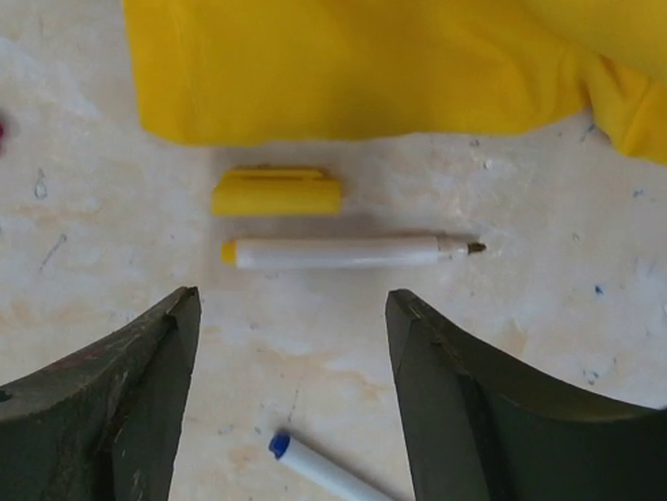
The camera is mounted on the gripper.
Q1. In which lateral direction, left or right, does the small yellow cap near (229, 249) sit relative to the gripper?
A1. For the small yellow cap near (229, 249), it's left.

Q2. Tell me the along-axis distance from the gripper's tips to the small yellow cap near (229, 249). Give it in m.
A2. 0.027 m or so.

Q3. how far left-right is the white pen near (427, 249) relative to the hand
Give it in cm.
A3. 4.4 cm right or so.

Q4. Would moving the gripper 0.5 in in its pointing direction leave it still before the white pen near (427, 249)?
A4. yes

